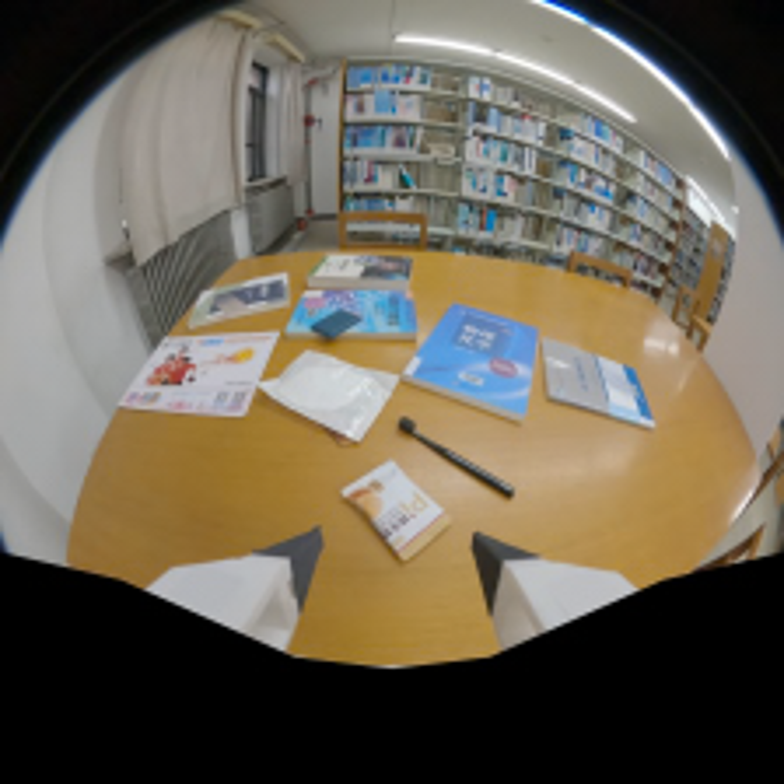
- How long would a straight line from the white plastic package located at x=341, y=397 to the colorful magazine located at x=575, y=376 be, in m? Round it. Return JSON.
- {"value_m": 0.44}
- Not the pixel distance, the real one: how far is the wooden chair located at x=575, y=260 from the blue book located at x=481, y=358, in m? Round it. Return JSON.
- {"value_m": 0.92}
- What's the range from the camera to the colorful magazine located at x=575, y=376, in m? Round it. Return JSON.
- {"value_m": 0.52}
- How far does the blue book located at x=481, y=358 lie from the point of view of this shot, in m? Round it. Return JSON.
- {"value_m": 0.53}
